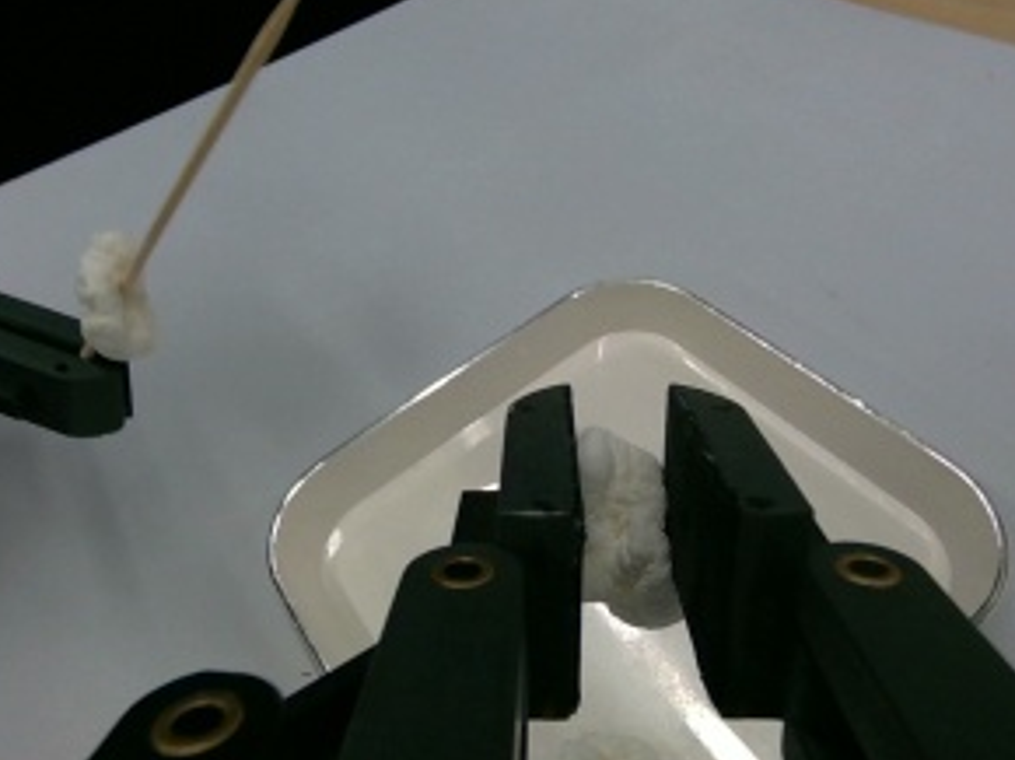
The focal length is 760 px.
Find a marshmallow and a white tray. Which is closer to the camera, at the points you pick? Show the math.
Marshmallow: at (117, 302), depth ≈ 16.8 cm
White tray: at (624, 337), depth ≈ 25.7 cm
Comparison: 16.8 < 25.7
Closer to the camera: marshmallow
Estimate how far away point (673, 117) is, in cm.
34.4
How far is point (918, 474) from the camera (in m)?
0.193
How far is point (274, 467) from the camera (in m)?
0.251
